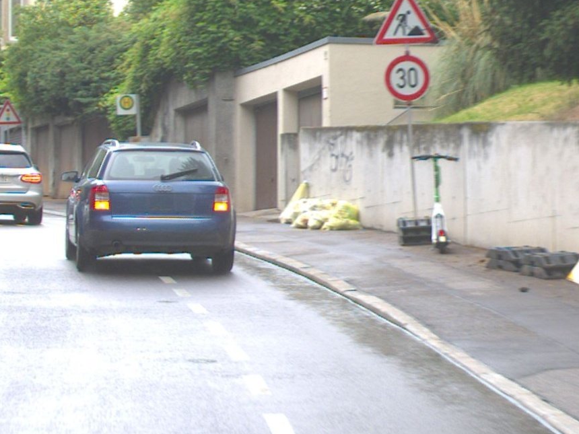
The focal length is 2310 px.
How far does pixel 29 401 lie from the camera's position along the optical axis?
13.4 meters

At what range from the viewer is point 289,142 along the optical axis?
151ft

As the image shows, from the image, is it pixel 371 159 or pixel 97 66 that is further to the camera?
pixel 97 66

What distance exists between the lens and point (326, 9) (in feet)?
155

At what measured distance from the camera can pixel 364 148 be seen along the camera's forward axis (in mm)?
35939

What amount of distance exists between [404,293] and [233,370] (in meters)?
5.95

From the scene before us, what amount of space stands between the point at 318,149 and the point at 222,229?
16.1 m

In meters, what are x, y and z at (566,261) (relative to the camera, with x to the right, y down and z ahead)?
(2.68, 0.43, 22.27)

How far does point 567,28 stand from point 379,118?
56.9 ft

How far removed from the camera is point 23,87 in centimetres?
6820

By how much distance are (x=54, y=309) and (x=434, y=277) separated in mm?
4573

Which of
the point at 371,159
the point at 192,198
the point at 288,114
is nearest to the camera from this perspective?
the point at 192,198

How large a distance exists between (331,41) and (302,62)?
3.91m

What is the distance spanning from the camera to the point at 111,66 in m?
57.0

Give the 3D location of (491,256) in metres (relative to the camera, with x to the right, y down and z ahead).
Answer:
(2.25, 0.44, 25.69)

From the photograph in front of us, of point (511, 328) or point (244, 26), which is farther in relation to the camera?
point (244, 26)

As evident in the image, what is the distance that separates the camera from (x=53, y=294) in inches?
846

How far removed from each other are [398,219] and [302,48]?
574 inches

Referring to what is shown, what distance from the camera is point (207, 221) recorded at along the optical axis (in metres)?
24.4

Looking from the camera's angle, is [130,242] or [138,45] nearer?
[130,242]

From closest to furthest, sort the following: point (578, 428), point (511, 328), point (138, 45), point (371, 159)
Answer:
point (578, 428) < point (511, 328) < point (371, 159) < point (138, 45)

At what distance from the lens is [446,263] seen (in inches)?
975

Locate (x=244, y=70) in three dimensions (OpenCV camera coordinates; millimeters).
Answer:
(-935, -2996, 47363)
